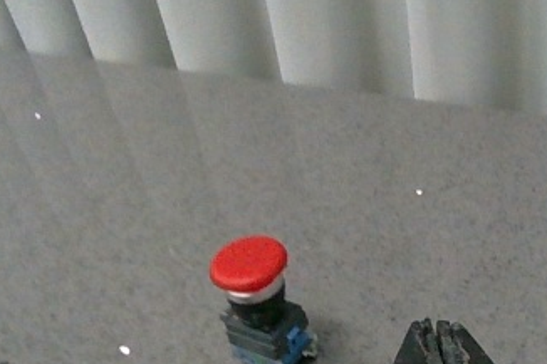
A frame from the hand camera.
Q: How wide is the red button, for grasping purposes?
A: approximately 35 millimeters
